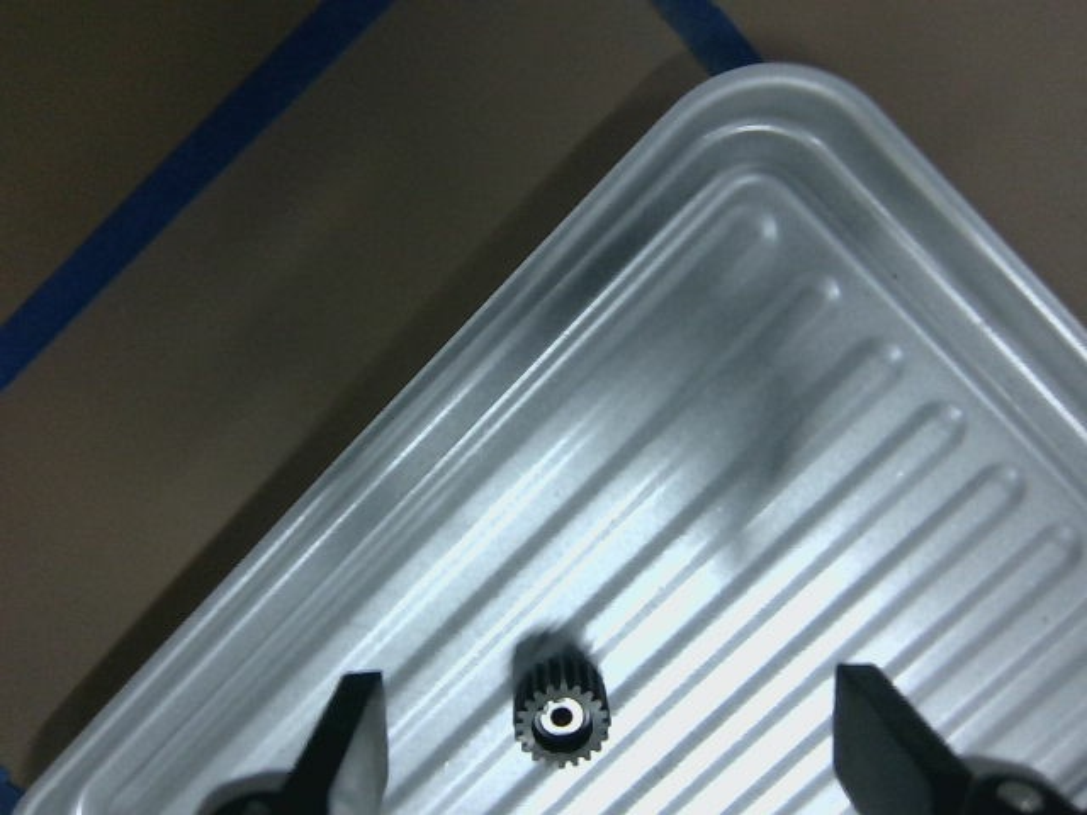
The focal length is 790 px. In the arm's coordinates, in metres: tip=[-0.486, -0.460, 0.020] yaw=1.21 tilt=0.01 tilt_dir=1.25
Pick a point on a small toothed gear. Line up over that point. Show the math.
Small toothed gear: pixel (561, 703)
Spot straight below the gripper: (598, 650)
Error right in the picture ≈ -0.008 m
Error up in the picture ≈ -0.009 m
Picture right, in the arm's axes = (cos(yaw), sin(yaw)) = (cos(1.21), sin(1.21)) = (0.353, 0.936)
Picture up, in the arm's axes = (-sin(yaw), cos(yaw)) = (-0.936, 0.353)
Move = error right × picture right + error up × picture up = -0.008 × (0.353, 0.936) + (-0.009) × (-0.936, 0.353) = (0.006, -0.011) m
New position = tip + move = (-0.486, -0.460) + (0.006, -0.011) = (-0.480, -0.471) m
Distance to move = √(0.006² + (-0.011)²) = 0.013 m
Lined up before the move (within 0.02 m)? 0.013 < 0.02, so yes
